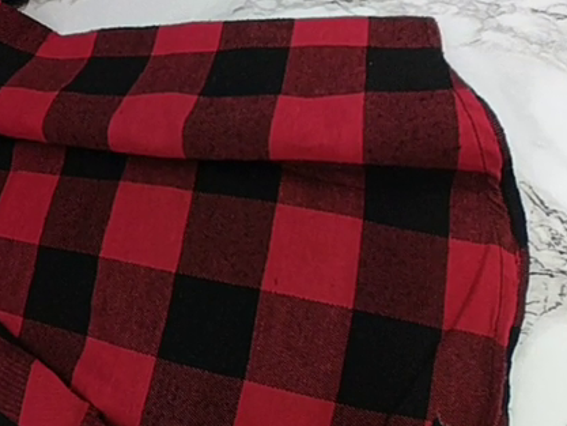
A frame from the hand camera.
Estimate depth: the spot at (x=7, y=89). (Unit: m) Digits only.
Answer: 0.22
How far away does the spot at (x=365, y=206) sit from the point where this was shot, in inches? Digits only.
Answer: 8
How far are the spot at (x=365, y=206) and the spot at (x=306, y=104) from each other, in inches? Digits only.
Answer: 2
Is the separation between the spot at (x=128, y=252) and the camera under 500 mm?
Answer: Yes
